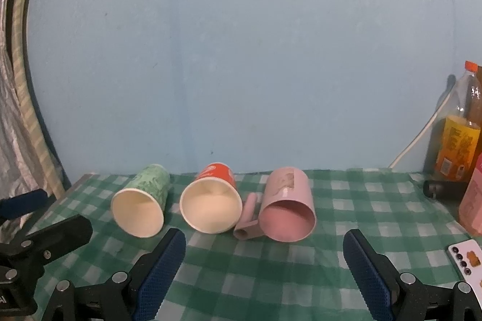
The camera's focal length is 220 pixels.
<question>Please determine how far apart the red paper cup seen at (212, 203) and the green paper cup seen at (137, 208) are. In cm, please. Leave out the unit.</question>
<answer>13.3</answer>
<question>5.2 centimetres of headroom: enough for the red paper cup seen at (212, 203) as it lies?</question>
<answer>No</answer>
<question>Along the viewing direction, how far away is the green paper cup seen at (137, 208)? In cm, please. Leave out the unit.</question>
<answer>33.1</answer>
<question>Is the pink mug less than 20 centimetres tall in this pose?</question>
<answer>Yes</answer>
